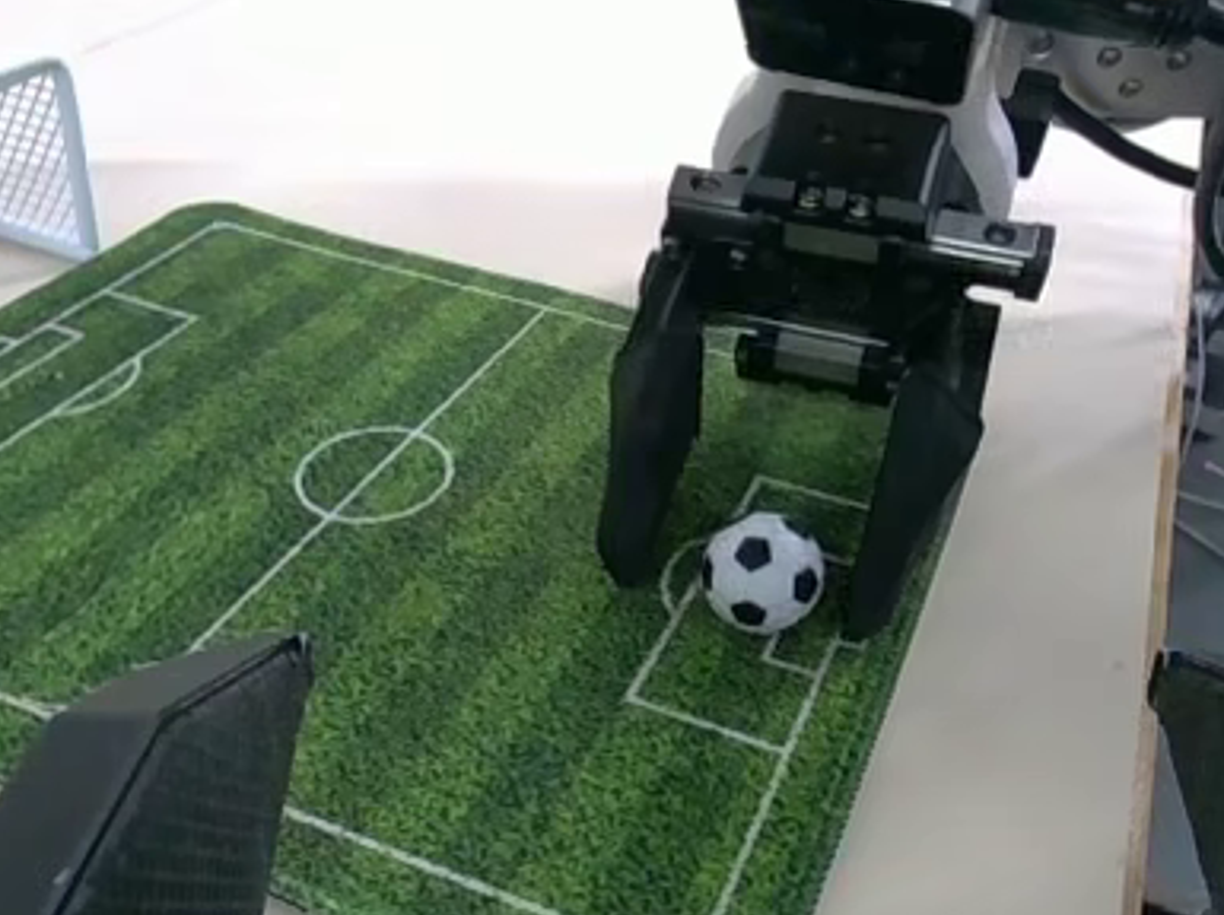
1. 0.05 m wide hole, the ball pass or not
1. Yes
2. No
1. Yes
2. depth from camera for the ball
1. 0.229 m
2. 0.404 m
1. 0.229 m
